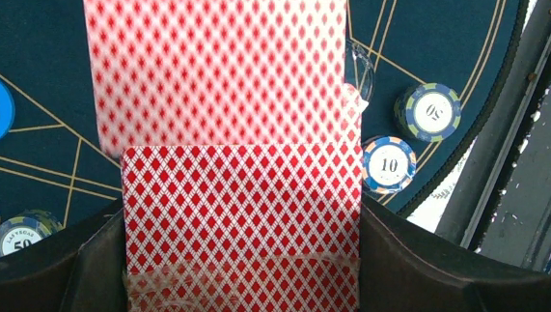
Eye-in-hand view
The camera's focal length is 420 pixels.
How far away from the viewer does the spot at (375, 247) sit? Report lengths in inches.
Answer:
4.0 inches
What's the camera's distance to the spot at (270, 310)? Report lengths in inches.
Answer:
4.4 inches
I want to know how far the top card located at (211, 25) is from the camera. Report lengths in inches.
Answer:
3.9 inches
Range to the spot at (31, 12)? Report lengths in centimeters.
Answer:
26.3 centimeters
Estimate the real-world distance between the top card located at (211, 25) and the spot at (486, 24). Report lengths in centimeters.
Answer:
27.9 centimeters
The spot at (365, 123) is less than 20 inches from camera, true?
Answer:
Yes
